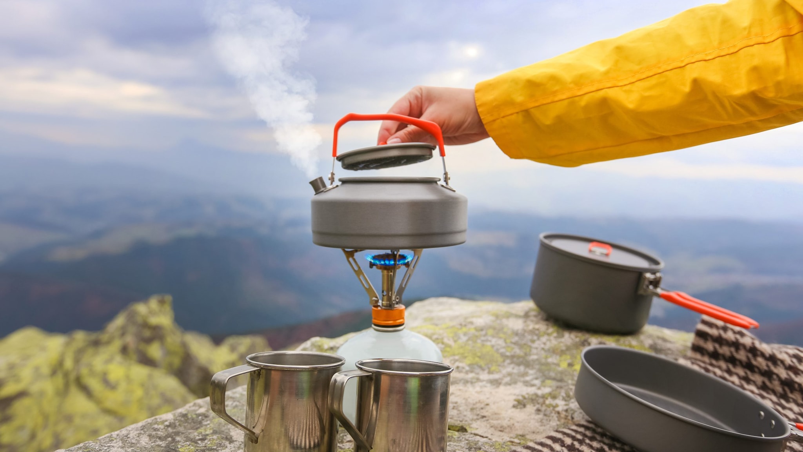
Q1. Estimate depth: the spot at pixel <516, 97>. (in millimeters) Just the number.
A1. 591

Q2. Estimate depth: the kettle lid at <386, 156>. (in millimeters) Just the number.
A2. 478

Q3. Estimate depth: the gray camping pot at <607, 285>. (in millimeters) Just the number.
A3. 767

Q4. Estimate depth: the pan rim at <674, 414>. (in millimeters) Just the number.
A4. 450

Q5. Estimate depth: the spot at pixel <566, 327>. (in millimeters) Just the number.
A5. 834

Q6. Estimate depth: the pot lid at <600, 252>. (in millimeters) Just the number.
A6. 809

